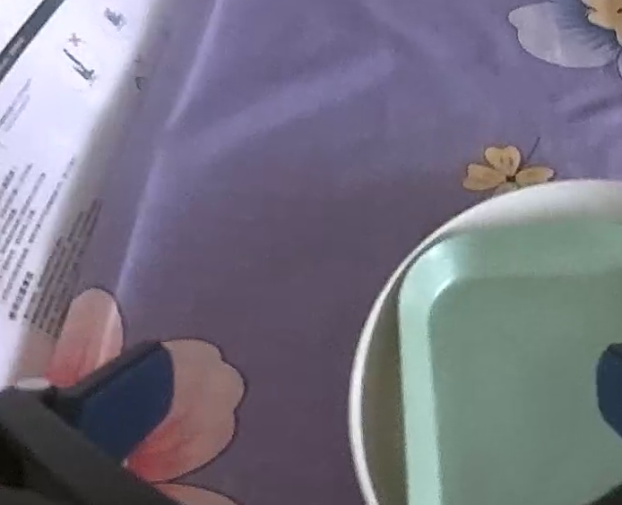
- In the actual world, the spot at (571, 92) is how far from the spot at (375, 142)?
[A] 6.6 centimetres [B] 10.6 centimetres
- B
- How far away from the viewer does the spot at (59, 312) sit?
[A] 49.0 centimetres [B] 29.5 centimetres [C] 17.8 centimetres [D] 10.7 centimetres
- B
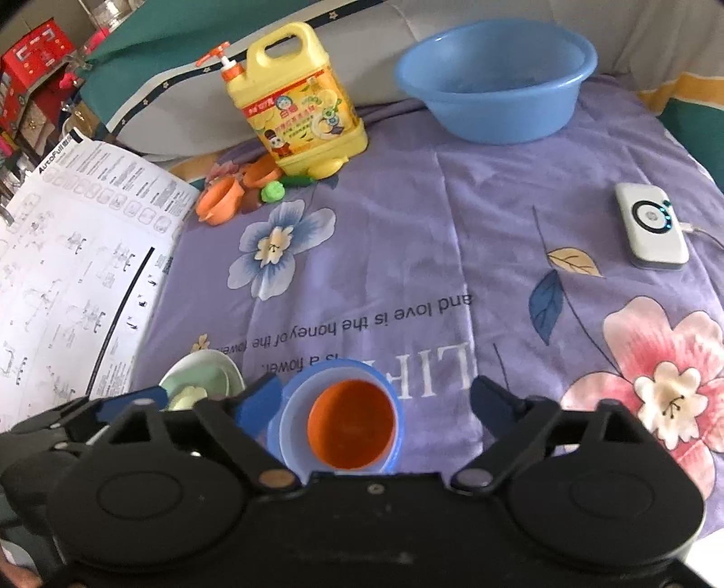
- In the actual world, the spot at (404, 457) is how far from the spot at (367, 359)?
[A] 2.0 centimetres [B] 0.9 centimetres [C] 9.0 centimetres [D] 4.3 centimetres
- C
- How far away from the viewer does the spot at (331, 85) sit?
[A] 38.5 centimetres [B] 19.9 centimetres [C] 10.3 centimetres
- A
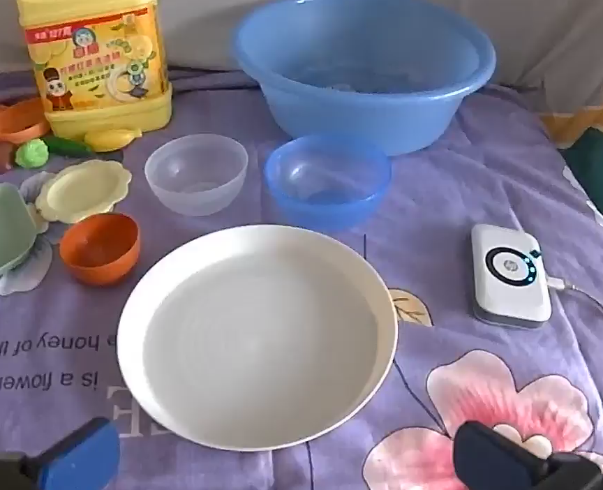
- In the actual world, the spot at (377, 290) is how far from the spot at (200, 464)?
[A] 24.3 centimetres [B] 16.2 centimetres
- B
- How far away from the viewer does the spot at (311, 101) sit?
[A] 27.1 centimetres [B] 40.4 centimetres [C] 18.2 centimetres [D] 12.2 centimetres
- B
